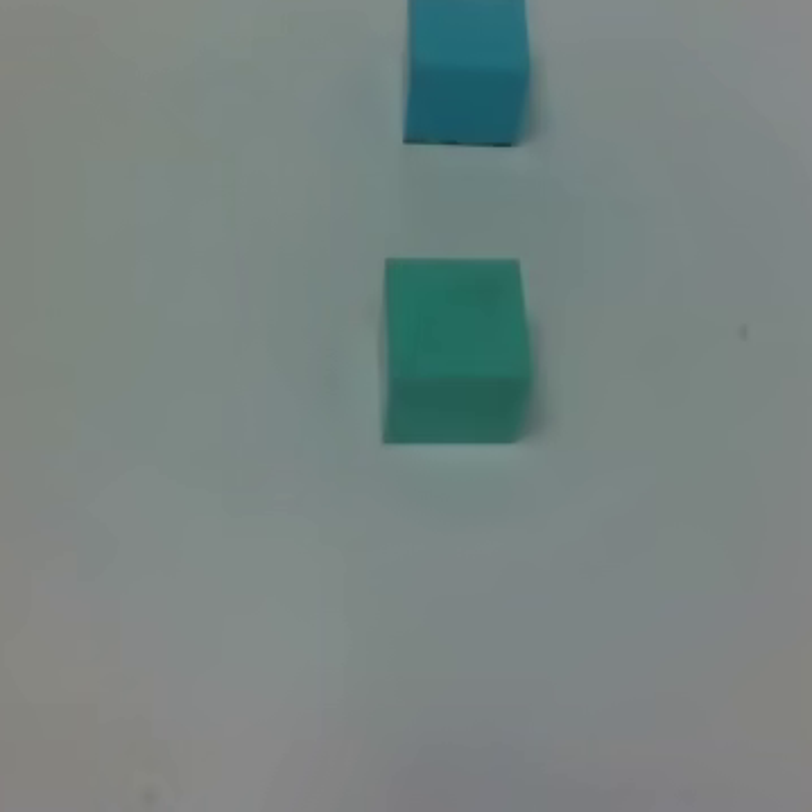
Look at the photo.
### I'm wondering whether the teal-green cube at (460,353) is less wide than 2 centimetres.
no

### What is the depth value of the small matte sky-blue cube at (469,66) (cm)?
43.4

